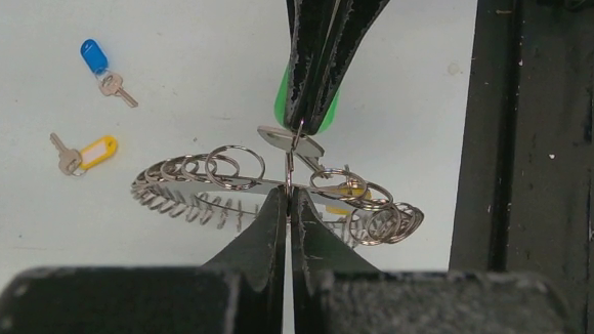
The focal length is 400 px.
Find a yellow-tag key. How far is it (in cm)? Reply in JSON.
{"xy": [101, 150], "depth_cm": 39.9}
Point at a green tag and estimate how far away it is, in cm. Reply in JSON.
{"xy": [282, 109], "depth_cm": 13.3}
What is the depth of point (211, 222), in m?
0.368
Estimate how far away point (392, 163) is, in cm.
36.0
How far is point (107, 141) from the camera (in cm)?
40.0
